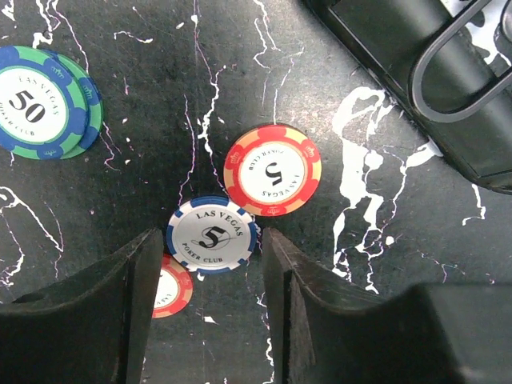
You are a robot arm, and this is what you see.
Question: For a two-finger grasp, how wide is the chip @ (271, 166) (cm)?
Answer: 4.0

